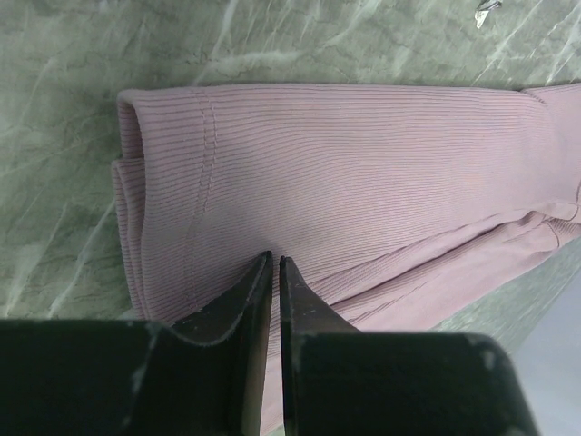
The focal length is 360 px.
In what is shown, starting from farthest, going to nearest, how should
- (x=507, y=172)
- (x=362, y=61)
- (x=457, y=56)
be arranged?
(x=507, y=172)
(x=457, y=56)
(x=362, y=61)

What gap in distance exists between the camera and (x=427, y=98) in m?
0.152

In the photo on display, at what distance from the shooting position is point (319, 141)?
0.131 metres

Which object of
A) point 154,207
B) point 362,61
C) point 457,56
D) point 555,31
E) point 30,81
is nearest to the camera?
point 30,81

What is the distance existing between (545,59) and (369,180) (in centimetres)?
13.2

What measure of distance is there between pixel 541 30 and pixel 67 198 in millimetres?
224

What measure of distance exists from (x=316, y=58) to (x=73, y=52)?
0.070 m

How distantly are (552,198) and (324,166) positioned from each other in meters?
0.229

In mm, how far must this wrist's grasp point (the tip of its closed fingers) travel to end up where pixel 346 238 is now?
38

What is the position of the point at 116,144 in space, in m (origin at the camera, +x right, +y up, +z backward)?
(-0.048, 0.021, -0.097)

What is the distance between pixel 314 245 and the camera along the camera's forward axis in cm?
15.6

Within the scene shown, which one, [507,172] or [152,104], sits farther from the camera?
[507,172]

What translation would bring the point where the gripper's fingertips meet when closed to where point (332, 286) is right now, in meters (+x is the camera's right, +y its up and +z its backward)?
(0.028, -0.015, -0.028)

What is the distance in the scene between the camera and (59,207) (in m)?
0.097

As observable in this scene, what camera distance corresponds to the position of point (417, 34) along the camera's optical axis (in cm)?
13.5

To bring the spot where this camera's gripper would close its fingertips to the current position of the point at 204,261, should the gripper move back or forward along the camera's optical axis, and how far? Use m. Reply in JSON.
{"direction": "back", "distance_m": 0.023}

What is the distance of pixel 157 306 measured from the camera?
4.80 inches

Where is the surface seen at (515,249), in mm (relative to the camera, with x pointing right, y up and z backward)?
(188, -24, -294)

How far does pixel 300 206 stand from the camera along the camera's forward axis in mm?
141

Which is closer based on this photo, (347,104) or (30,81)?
(30,81)

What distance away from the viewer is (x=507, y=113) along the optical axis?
0.191m

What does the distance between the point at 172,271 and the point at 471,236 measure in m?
0.207

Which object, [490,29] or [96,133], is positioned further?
[490,29]

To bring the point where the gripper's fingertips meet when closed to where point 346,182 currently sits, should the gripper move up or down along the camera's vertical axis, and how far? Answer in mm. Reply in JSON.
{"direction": "up", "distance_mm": 34}

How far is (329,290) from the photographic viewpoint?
17.7 centimetres

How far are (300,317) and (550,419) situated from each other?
794 millimetres

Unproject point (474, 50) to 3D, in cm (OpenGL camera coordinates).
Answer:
(8.3, 7.6, -15.7)
